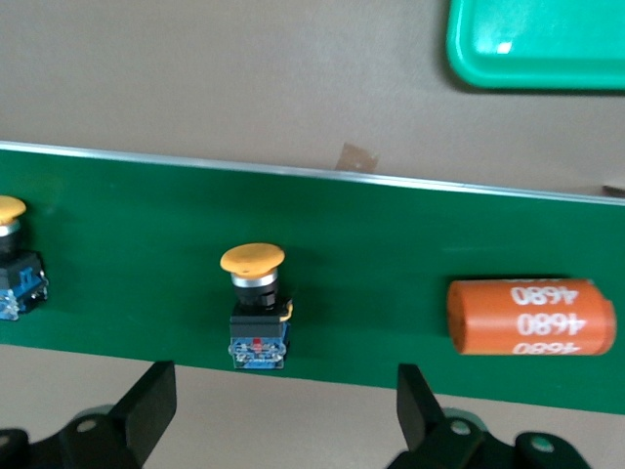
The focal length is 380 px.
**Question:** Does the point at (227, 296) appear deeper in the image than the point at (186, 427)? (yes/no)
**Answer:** No.

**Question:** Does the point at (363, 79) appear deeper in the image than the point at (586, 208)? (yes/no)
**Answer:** Yes.

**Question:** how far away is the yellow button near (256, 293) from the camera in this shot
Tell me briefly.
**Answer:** Estimated at 23.4cm.

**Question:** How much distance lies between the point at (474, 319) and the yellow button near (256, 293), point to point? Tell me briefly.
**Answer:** approx 13.0cm

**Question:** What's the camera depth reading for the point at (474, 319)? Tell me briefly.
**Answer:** Roughly 21.9cm.

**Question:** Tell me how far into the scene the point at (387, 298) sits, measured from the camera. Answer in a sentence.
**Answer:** The camera is 25.1cm from the point at (387, 298).

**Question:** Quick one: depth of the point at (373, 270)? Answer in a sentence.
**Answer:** The depth is 24.6cm.

